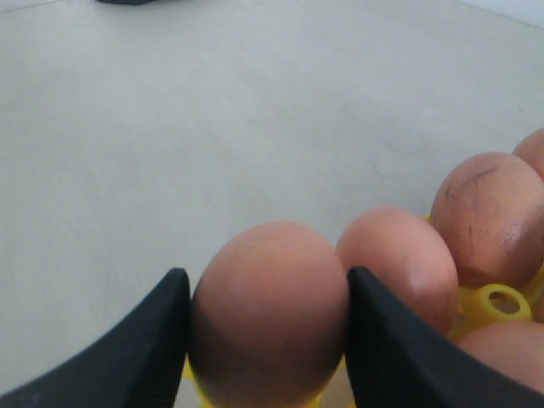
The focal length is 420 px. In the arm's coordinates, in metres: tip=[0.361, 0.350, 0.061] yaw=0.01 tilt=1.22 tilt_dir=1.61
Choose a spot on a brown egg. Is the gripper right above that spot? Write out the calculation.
Brown egg: at (268, 323)
Going straight down, the gripper lands at: (268, 298)
Error right in the picture ≈ 0.001 m
Error up in the picture ≈ -0.019 m
Picture right, in the arm's axes = (cos(yaw), sin(yaw)) = (cos(0.01), sin(0.01)) = (1.000, 0.010)
Picture up, in the arm's axes = (-sin(yaw), cos(yaw)) = (-0.010, 1.000)
Move = error right × picture right + error up × picture up = 0.001 × (1.000, 0.010) + (-0.019) × (-0.010, 1.000) = (0.001, -0.019) m
Target = tip + move = (0.361, 0.350) + (0.001, -0.019) = (0.362, 0.331) m
Distance to move = √(0.001² + (-0.019)²) = 0.019 m
Lined up (within 0.02 m)? 0.019 < 0.02, so yes
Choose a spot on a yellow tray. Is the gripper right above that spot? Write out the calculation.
Yellow tray: at (501, 299)
Going straight down, the gripper lands at: (268, 298)
Error right in the picture ≈ 0.077 m
Error up in the picture ≈ 0.014 m
Picture right, in the arm's axes = (cos(yaw), sin(yaw)) = (cos(0.01), sin(0.01)) = (1.000, 0.010)
Picture up, in the arm's axes = (-sin(yaw), cos(yaw)) = (-0.010, 1.000)
Move = error right × picture right + error up × picture up = 0.077 × (1.000, 0.010) + 0.014 × (-0.010, 1.000) = (0.077, 0.015) m
Target = tip + move = (0.361, 0.350) + (0.077, 0.015) = (0.438, 0.365) m
Distance to move = √(0.077² + 0.015²) = 0.078 m
Lined up (within 0.02 m)? 0.078 ≥ 0.02, so no
